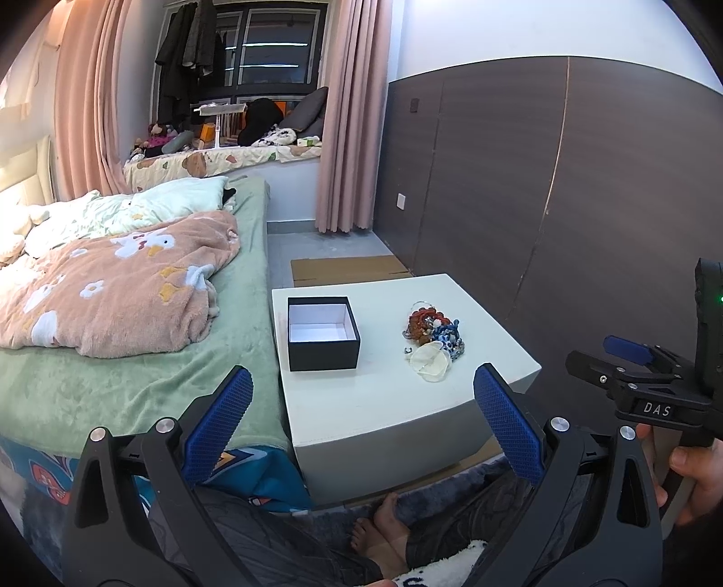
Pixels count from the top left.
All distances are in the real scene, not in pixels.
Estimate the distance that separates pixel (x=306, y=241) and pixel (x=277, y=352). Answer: The distance from pixel (x=306, y=241) to pixel (x=277, y=352) is 61 inches.
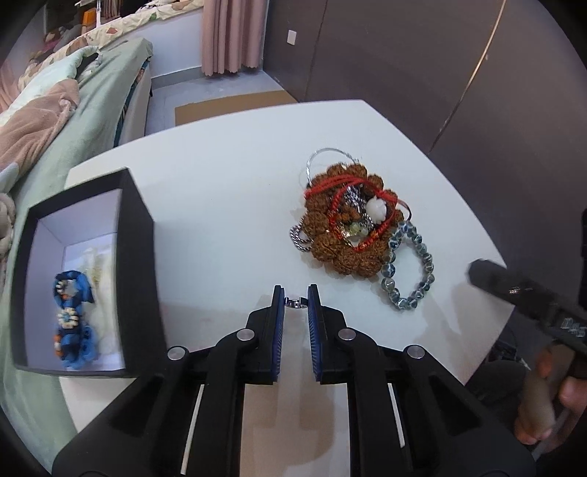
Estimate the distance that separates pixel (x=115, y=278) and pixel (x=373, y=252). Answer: The distance from pixel (x=115, y=278) to pixel (x=373, y=252) is 6 inches.
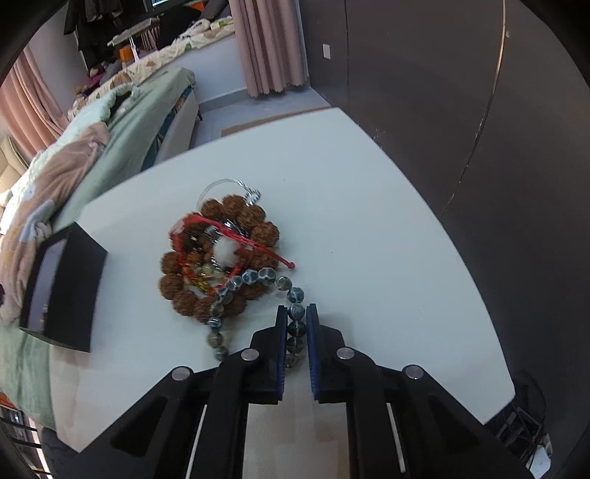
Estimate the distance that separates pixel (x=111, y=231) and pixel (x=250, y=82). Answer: The distance from pixel (x=111, y=231) to pixel (x=250, y=82) is 59 inches.
